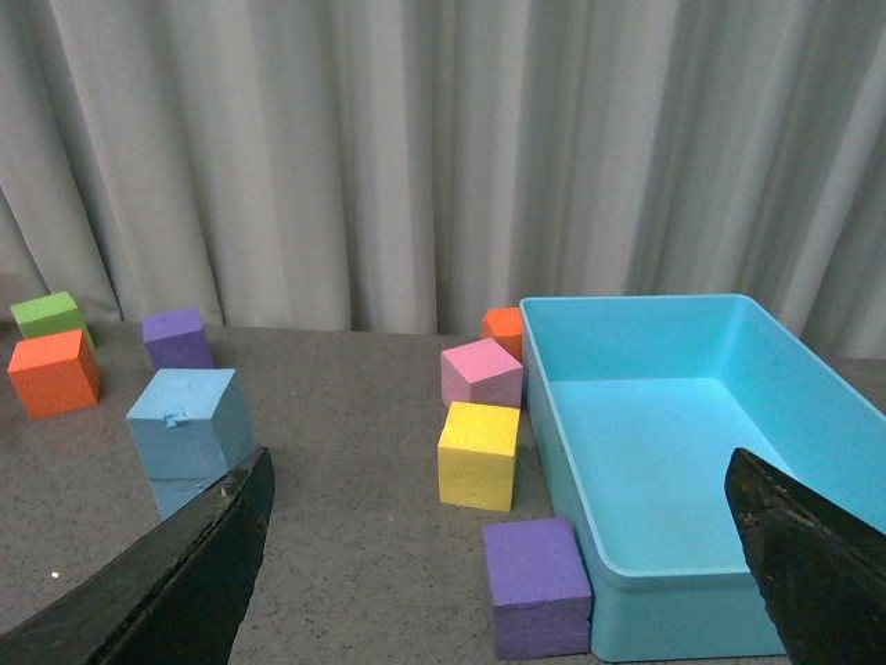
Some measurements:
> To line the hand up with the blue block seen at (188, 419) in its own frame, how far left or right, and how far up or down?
left by 18.4 cm, then down by 16.7 cm
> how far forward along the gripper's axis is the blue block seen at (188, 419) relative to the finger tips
22.3 cm
